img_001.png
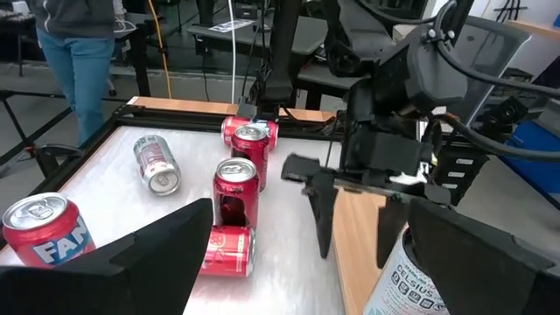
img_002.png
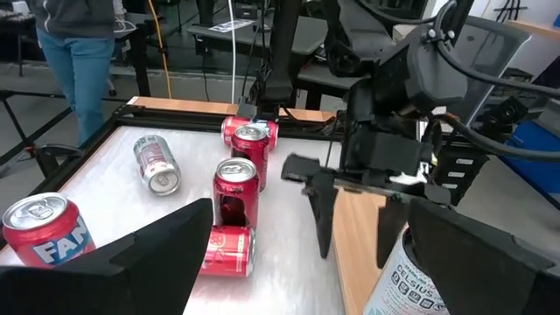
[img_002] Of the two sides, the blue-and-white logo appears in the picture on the left.
